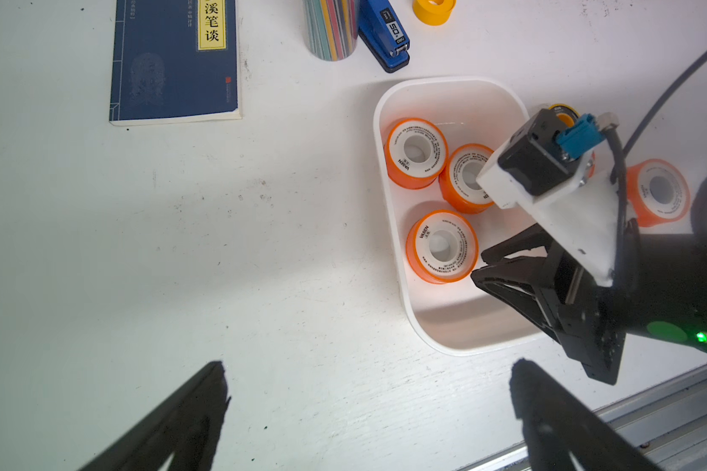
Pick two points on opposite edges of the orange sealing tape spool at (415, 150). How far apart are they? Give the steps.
Actual size ≈ 7.4 cm
Edge pixels: (401, 186), (428, 121)
Apparent size = √((428 - 401)² + (186 - 121)²) = 70 px
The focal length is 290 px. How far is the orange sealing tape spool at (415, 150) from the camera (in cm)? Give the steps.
Distance = focal length × actual size / apparent size = 290 × 7.4 / 70 = 30.7 cm
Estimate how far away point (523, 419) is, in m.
0.089
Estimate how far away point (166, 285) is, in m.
0.273
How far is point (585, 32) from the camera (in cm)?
42.0
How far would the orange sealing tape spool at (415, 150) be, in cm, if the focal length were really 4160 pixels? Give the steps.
Distance = focal length × actual size / apparent size = 4160 × 7.4 / 70 = 439.8 cm
